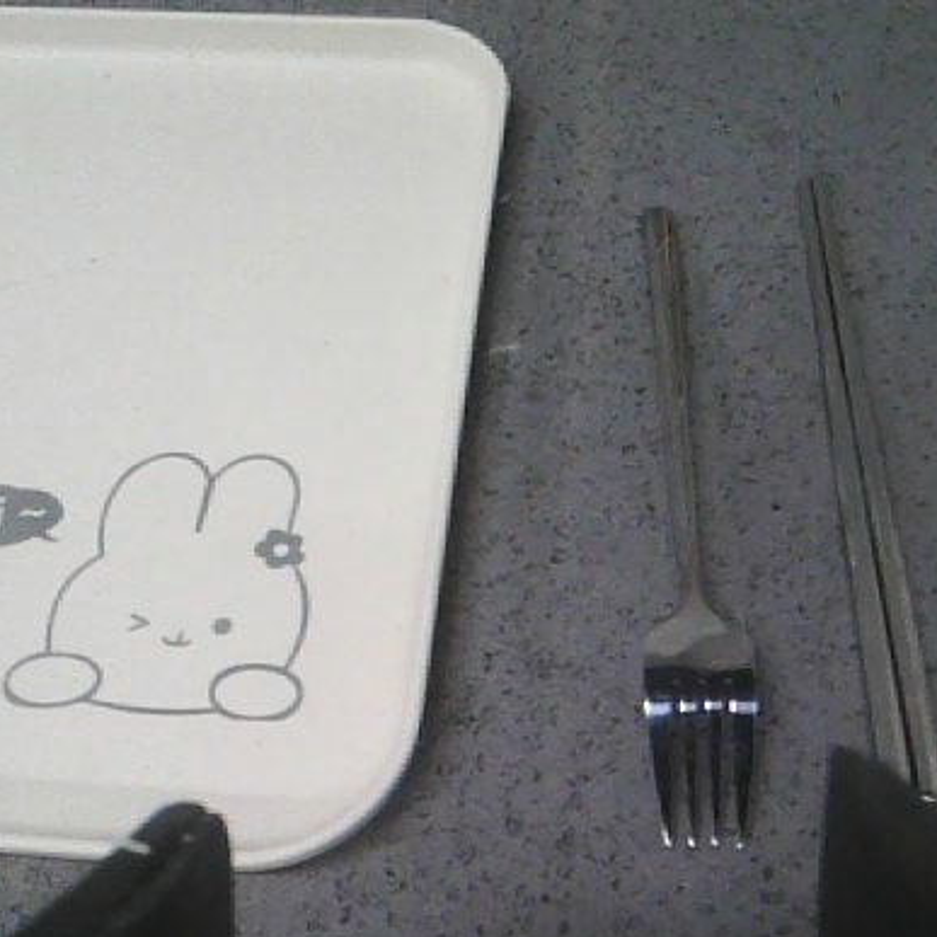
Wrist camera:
fingers to the white plate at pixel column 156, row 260 how far
In millimetres, please.
Answer:
271
How far must you still advance to be level with the fork? In millimetres, please.
Answer:
140
Would the gripper have to move left or right to meet the fork?
Answer:
right
